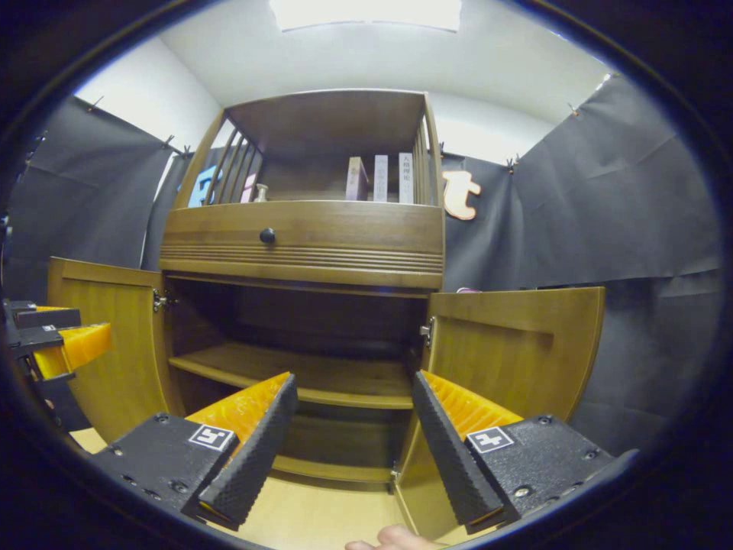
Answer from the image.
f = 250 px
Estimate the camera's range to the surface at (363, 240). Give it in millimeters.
344 mm

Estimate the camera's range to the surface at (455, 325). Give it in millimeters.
262 mm

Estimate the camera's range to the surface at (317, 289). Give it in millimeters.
344 mm

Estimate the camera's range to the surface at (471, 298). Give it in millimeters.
230 mm

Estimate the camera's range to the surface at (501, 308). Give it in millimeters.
179 mm

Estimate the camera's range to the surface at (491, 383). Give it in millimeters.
171 mm

